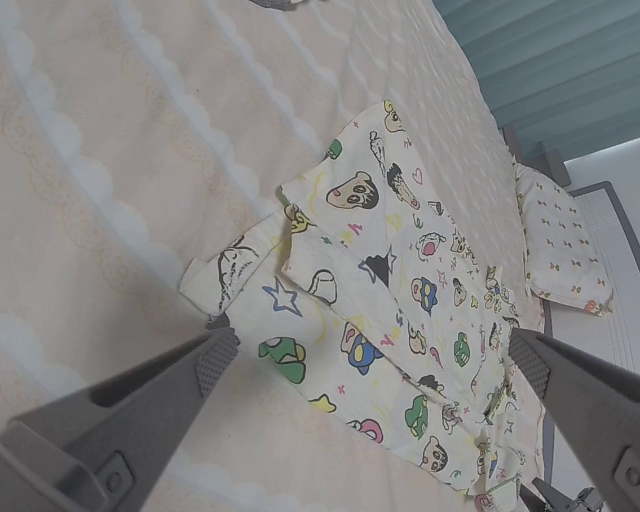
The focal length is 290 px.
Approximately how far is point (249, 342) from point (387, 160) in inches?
9.84

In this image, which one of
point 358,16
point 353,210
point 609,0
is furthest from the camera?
point 609,0

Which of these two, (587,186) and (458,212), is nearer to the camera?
(458,212)

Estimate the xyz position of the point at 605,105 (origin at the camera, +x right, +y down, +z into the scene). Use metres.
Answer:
(1.514, -0.733, 0.949)

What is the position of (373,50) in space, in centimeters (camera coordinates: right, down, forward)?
(6.9, -29.5, 35.0)

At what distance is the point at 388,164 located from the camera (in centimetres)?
32.2

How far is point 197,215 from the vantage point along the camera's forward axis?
0.549ft

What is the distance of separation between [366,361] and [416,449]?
127mm

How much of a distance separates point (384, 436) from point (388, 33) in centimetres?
57.4

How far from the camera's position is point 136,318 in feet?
0.45

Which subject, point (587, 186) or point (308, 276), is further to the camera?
point (587, 186)

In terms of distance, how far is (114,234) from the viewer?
134mm

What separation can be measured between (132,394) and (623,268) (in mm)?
1432

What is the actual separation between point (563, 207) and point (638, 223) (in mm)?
384

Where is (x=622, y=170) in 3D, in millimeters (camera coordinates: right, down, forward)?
(1568, -362, 978)

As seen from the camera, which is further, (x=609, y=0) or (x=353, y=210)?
(x=609, y=0)

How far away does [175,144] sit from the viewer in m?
0.16

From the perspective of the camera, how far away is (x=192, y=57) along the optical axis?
0.556 feet

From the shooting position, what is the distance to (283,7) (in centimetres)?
24.0

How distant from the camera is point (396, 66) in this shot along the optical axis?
39.4 centimetres

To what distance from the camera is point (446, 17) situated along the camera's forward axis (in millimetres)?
1005

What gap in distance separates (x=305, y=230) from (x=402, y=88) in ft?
1.15

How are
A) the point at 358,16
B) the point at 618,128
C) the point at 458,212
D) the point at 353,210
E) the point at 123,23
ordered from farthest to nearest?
the point at 618,128, the point at 458,212, the point at 358,16, the point at 353,210, the point at 123,23
